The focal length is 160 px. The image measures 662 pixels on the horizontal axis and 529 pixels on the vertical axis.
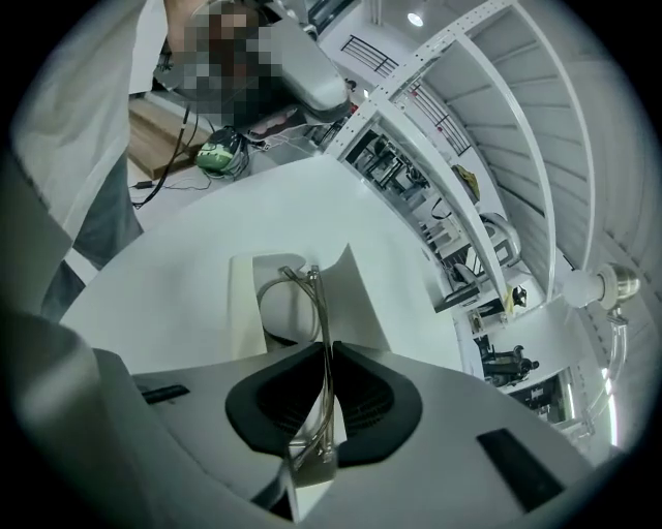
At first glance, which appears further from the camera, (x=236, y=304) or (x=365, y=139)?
(x=365, y=139)

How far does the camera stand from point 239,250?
128 mm

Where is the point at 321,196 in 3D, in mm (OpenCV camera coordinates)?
(-17, -121, 270)

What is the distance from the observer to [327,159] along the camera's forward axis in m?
0.43

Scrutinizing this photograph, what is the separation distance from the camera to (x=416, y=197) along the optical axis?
4218 millimetres

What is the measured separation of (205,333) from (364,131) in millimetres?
1205

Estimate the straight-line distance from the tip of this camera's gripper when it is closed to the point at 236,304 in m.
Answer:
0.07

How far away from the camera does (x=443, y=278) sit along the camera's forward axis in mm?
1176

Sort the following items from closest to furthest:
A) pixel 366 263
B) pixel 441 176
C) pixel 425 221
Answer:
pixel 366 263 → pixel 441 176 → pixel 425 221

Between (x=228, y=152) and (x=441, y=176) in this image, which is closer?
(x=441, y=176)

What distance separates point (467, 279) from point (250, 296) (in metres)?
1.65

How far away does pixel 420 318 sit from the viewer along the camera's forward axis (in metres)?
0.27

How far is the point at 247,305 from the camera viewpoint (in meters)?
0.10

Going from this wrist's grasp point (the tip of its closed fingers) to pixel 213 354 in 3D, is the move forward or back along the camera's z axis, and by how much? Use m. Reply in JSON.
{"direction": "back", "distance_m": 0.027}

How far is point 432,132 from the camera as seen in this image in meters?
3.90

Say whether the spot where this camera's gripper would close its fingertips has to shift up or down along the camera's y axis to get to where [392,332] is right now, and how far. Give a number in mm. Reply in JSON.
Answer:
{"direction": "down", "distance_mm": 43}

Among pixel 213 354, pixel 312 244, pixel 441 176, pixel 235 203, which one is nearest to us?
pixel 213 354

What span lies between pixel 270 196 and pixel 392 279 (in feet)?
0.79

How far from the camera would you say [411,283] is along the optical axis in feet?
1.04

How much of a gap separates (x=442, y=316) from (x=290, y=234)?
1.365 ft

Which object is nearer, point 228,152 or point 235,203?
point 235,203

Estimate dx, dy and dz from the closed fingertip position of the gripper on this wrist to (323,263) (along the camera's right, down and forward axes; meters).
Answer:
(-0.002, -0.053, 0.079)

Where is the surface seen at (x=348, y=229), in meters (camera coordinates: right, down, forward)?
(0.030, -0.058, 0.265)

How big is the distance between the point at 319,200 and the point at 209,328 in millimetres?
238

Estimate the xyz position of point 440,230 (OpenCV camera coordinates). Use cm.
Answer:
(271.6, -81.3, 337.2)

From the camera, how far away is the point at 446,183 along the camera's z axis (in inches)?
19.06

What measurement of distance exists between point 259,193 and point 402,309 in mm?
279
